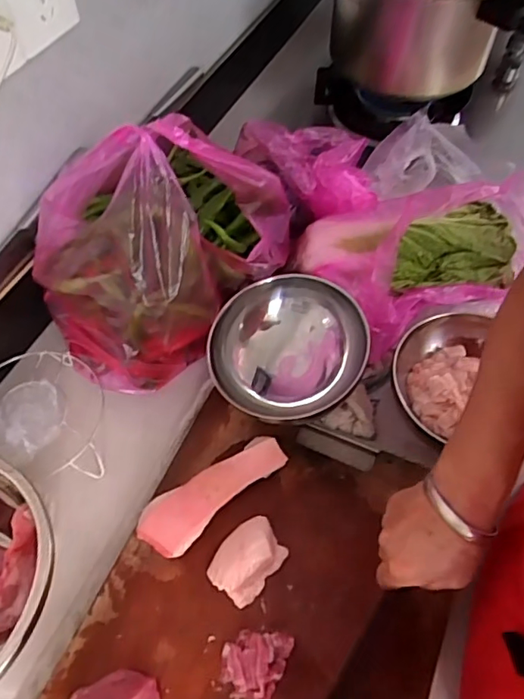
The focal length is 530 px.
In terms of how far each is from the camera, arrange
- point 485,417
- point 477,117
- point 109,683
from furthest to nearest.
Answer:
point 477,117, point 109,683, point 485,417

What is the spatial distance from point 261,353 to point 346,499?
17.8 cm

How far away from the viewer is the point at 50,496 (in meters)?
0.534

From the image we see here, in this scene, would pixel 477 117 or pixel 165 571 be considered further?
pixel 477 117

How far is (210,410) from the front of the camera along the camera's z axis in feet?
1.941

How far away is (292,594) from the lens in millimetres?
489

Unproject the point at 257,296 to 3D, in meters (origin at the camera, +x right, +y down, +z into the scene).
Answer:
(-0.005, -0.057, 0.575)

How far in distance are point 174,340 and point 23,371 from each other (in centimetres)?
18.0

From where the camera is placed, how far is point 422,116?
0.563m

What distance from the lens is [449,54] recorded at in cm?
71.6

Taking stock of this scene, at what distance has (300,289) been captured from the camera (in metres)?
0.581

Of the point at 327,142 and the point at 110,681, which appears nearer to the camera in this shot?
the point at 110,681

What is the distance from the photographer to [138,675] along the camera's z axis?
0.451m

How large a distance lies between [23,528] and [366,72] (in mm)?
790

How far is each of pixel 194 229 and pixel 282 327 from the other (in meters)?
0.158

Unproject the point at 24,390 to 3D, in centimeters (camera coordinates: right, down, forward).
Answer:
(-26.0, 4.4, 57.9)

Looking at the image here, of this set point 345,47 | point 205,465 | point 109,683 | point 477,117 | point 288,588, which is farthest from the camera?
point 477,117

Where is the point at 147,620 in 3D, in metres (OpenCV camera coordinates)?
(-0.105, 0.247, 0.482)

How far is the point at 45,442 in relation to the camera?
1.783ft

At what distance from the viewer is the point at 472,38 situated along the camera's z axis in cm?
70.9

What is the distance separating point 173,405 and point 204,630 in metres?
0.240

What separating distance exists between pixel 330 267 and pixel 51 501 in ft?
1.248

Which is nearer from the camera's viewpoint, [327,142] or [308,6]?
[327,142]
